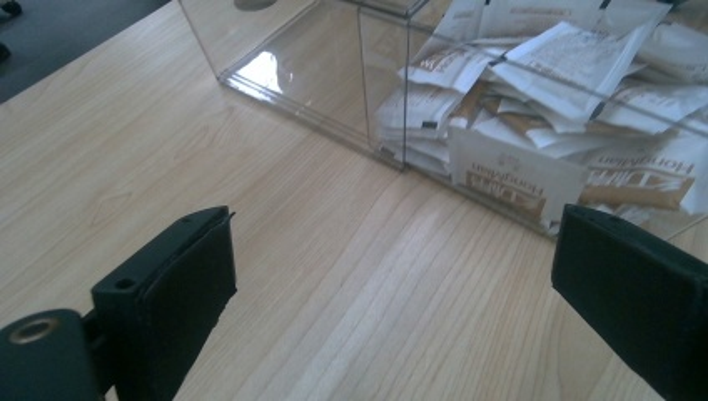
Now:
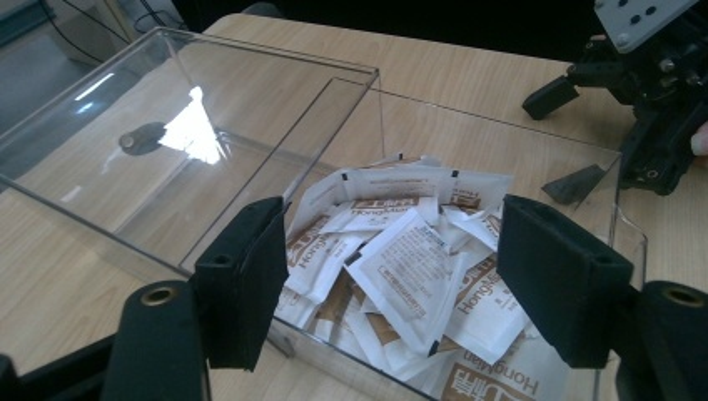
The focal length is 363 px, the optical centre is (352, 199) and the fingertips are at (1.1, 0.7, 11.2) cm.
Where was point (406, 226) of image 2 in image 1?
[558, 33]
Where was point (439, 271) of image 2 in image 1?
[602, 56]
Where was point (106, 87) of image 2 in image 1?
out of view
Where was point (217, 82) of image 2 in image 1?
out of view
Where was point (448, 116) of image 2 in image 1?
out of view
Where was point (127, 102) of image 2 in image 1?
out of view
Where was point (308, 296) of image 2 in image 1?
[449, 89]
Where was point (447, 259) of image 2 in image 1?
[614, 43]
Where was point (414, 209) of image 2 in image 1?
[566, 22]
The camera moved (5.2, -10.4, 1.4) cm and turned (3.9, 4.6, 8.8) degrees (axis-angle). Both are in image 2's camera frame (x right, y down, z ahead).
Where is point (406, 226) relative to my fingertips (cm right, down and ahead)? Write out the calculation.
In image 1: (558, 33)
Lens distortion: small
Corrected for the turn = (558, 33) rotated by (-3.9, -4.6, -8.8) degrees = (492, 42)
Shift in y = 42 − 226 = -184 px
Pixels from centre = 42 − 199 = -157 px
Depth = (focal length × move down − pixels from centre × move ahead) ÷ shift = (363 × (-10.4) − (-157) × 1.4) ÷ (-184) = (-3775.2 − (-219.8)) ÷ (-184) = -3555.4 ÷ (-184) = 19.3 cm
Right of the camera = (x − centre x) × depth ÷ focal length = (406 − 352) × 19.3 ÷ 363 = 2.9 cm
Down from the camera = (y − centre y) × depth ÷ focal length = (226 − 199) × 19.3 ÷ 363 = 1.4 cm
Offset = (right, down, depth) − fingertips = (2.9, 1.4, 19.3) − (1.1, 0.7, 11.2) = (1.8, 0.7, 8.1) cm
Between the fingers? no
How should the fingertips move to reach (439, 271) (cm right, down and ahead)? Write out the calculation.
In image 1: (602, 56)
Lens distortion: small
Corrected for the turn = (602, 56) rotated by (-3.9, -4.6, -8.8) degrees = (535, 58)
Shift in y = 58 − 271 = -213 px
Pixels from centre = 58 − 199 = -141 px
Depth = (focal length × move down − pixels from centre × move ahead) ÷ shift = (363 × (-10.4) − (-141) × 1.4) ÷ (-213) = (-3775.2 − (-197.4)) ÷ (-213) = -3577.8 ÷ (-213) = 16.8 cm
Right of the camera = (x − centre x) × depth ÷ focal length = (439 − 352) × 16.8 ÷ 363 = 4.0 cm
Down from the camera = (y − centre y) × depth ÷ focal length = (271 − 199) × 16.8 ÷ 363 = 3.3 cm
Offset = (right, down, depth) − fingertips = (4.0, 3.3, 16.8) − (1.1, 0.7, 11.2) = (2.9, 2.6, 5.6) cm
Between the fingers? no
